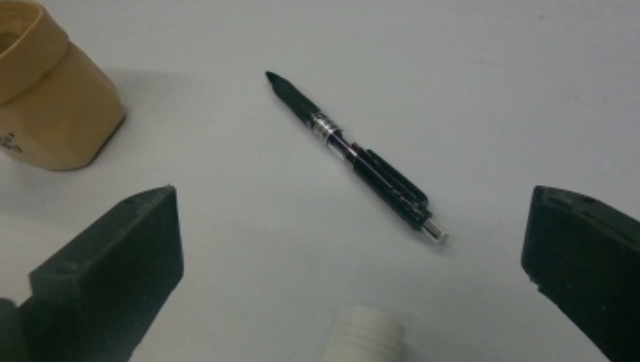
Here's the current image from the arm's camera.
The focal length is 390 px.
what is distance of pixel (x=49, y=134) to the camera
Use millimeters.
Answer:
approx. 213mm
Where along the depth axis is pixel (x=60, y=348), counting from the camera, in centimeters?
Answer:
approx. 6cm
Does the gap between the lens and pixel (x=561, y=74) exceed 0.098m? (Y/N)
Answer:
Y
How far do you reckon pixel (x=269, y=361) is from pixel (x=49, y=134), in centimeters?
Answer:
approx. 17cm
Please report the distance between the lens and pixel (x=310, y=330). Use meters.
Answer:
approx. 0.16m
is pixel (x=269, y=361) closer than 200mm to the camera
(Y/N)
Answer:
Y
